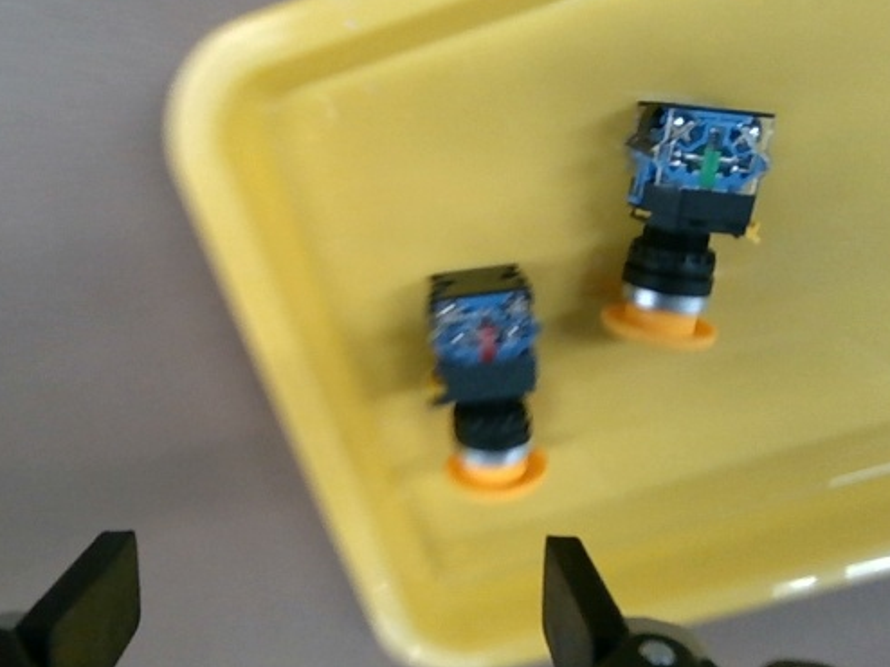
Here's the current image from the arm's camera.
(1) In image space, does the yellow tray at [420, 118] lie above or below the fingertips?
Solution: above
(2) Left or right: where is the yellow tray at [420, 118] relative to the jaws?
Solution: right
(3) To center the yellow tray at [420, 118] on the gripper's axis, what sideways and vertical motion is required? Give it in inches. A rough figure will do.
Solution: 1 inch to the right / 4 inches up
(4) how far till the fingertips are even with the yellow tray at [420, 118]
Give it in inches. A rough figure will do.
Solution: 4 inches
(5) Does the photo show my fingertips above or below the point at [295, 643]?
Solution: above
